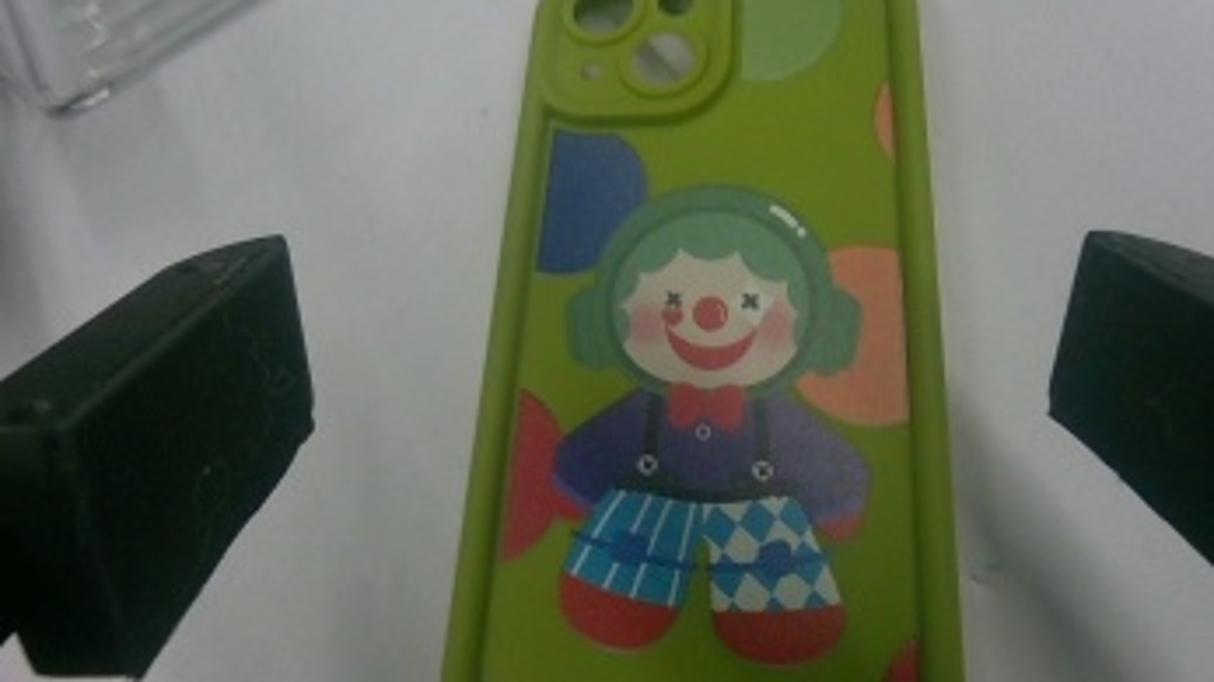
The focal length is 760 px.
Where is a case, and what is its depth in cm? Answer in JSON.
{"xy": [708, 204], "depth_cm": 13.7}
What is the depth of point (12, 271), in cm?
17.3
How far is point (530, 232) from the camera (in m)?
0.141
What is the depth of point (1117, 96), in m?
0.143
